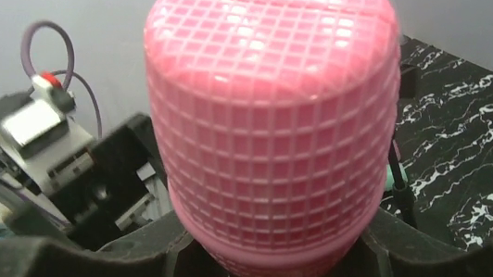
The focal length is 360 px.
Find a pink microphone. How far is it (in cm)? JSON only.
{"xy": [271, 52], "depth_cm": 6.1}
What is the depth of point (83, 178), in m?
0.329
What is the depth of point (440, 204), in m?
0.593
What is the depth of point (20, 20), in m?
0.666
